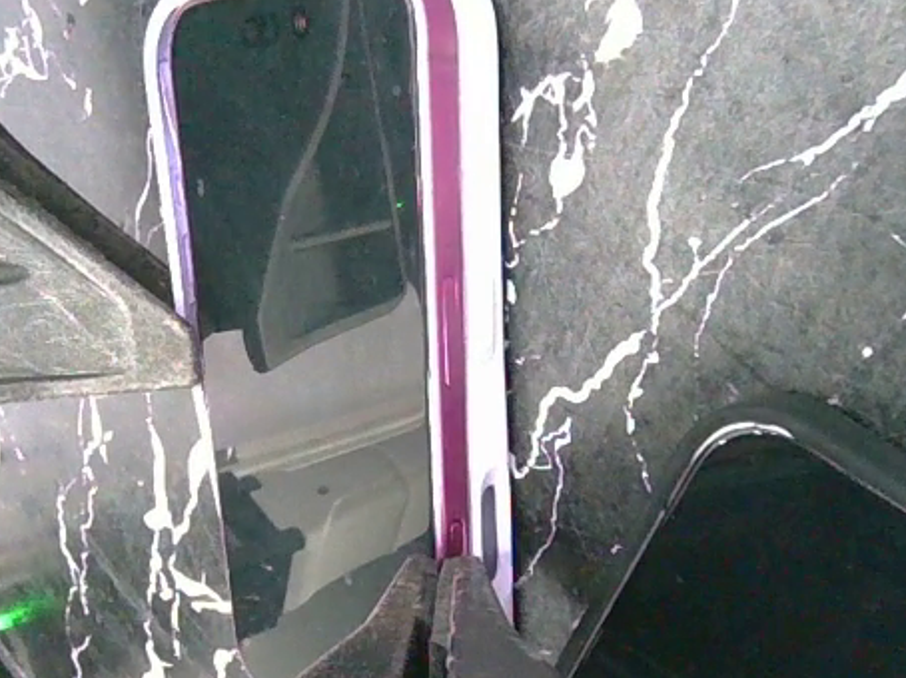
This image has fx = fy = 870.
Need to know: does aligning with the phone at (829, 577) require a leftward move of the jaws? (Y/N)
N
